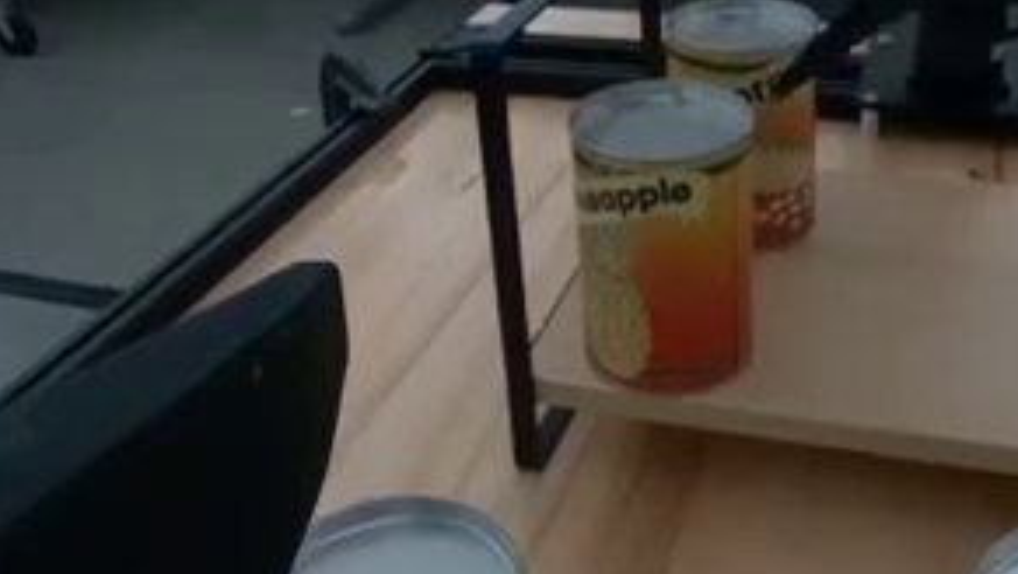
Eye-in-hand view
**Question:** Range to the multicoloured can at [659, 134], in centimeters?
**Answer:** ~40 cm

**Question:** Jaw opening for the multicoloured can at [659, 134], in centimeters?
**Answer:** ~6 cm

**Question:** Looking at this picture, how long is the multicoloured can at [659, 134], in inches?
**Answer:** ~5 in

